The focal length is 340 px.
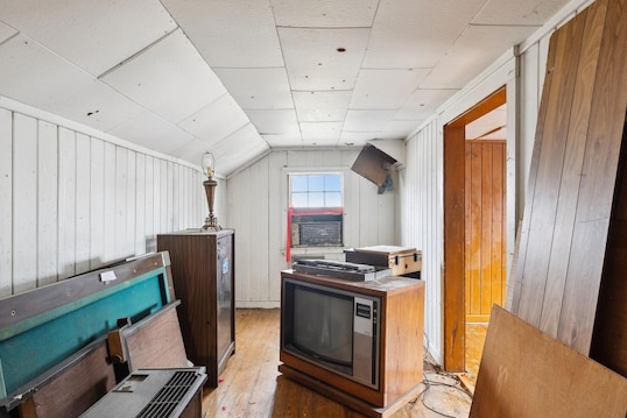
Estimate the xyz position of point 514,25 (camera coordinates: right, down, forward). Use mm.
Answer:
(946, -865, 1589)

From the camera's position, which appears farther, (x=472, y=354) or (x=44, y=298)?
(x=472, y=354)

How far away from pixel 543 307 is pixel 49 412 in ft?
6.31

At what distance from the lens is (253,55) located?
187 centimetres

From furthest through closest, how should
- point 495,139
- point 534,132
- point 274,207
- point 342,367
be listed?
point 274,207 → point 495,139 → point 342,367 → point 534,132

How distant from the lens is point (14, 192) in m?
1.48

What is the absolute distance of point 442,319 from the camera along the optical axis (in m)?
2.84

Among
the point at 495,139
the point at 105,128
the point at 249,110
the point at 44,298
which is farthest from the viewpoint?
the point at 495,139

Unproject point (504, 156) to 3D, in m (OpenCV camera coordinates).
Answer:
(2.29, -0.63, 4.05)

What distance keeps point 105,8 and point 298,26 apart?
771 millimetres

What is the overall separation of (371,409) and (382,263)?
1.08 metres

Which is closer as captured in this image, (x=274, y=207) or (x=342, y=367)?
(x=342, y=367)

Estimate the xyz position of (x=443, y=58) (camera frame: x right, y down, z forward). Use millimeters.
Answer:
(747, -862, 1945)

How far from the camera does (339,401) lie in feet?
7.85

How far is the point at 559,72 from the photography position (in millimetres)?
1431

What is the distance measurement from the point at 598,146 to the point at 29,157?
232 centimetres

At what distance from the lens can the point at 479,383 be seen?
1.61 metres

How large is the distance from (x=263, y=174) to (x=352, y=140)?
1331 millimetres

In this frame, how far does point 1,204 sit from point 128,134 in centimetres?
98

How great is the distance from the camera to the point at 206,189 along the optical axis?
127 inches

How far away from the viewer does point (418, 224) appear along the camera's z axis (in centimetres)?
360

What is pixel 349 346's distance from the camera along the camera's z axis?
242 cm

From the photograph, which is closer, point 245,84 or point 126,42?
point 126,42
